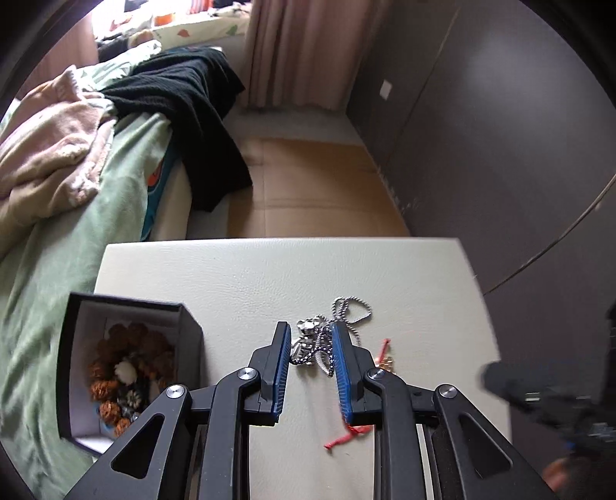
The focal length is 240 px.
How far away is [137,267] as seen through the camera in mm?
187

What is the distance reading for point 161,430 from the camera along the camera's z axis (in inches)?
1.83

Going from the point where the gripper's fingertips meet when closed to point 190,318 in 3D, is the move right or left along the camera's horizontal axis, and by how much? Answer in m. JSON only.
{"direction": "left", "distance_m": 0.079}

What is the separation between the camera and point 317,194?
2.964 ft

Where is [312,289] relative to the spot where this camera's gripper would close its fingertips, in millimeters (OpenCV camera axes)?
(3, -15, 82)

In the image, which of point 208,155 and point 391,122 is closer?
point 208,155

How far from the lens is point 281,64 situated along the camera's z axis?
936mm

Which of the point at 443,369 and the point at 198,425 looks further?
the point at 443,369

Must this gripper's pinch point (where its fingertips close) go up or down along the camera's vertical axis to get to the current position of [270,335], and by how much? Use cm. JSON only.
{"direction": "down", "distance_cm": 2.1}

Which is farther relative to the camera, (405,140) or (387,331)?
(405,140)

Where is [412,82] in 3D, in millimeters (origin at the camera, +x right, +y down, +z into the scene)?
(429, -768, 692)

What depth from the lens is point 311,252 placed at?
0.232m

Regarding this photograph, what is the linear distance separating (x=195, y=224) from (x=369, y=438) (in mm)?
786

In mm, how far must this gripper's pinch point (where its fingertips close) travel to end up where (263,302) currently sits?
78

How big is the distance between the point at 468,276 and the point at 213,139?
0.664 metres

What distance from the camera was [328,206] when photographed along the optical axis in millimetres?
880

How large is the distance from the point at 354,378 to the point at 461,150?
2.582ft

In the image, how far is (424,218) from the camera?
79.9 cm

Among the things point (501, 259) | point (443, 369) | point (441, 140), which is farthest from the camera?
point (441, 140)

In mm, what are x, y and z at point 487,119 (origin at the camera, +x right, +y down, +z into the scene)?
(511, -425, 434)

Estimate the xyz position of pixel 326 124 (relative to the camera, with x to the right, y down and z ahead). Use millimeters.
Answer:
(100, -848, 1225)

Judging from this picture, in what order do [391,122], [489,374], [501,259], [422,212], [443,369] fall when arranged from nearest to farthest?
[489,374] < [443,369] < [501,259] < [422,212] < [391,122]

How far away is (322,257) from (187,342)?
0.480ft

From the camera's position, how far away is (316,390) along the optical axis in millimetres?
170

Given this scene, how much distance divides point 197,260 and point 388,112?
1115mm

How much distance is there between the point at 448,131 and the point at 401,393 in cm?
85.0

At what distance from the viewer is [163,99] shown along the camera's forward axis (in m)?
0.344
